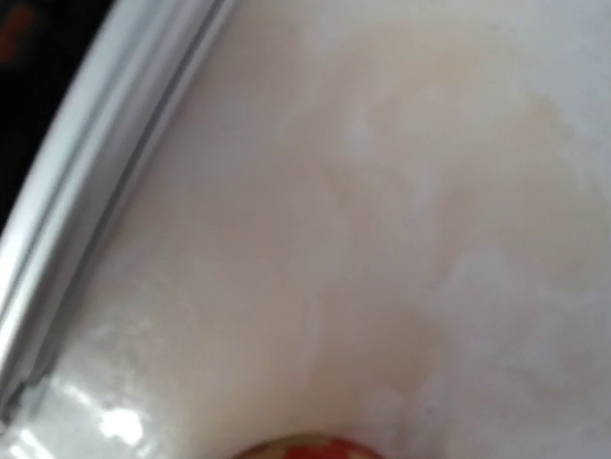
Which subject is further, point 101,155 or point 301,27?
point 301,27

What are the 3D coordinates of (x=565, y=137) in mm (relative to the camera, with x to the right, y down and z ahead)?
(40, -14, 82)

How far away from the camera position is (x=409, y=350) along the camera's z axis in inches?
3.47

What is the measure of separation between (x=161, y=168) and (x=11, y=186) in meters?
0.031

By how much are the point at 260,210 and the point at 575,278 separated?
0.052 m

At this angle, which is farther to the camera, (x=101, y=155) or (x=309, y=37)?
(x=309, y=37)

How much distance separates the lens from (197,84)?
79 millimetres

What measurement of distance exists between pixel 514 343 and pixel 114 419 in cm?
6.8

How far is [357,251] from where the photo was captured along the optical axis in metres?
0.085

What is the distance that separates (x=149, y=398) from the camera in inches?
3.50

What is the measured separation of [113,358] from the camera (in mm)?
87

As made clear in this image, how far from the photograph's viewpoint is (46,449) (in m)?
0.091

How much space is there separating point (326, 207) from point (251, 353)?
0.085 ft

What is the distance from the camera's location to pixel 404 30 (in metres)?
0.078

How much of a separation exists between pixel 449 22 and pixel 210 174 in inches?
1.62

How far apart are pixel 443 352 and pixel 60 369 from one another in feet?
0.207

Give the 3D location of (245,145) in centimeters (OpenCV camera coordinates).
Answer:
(-0.9, -1.2, 8.1)

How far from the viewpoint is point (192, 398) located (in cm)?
8.9

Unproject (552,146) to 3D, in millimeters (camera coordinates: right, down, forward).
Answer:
(38, -13, 82)

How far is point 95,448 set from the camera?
0.091 meters
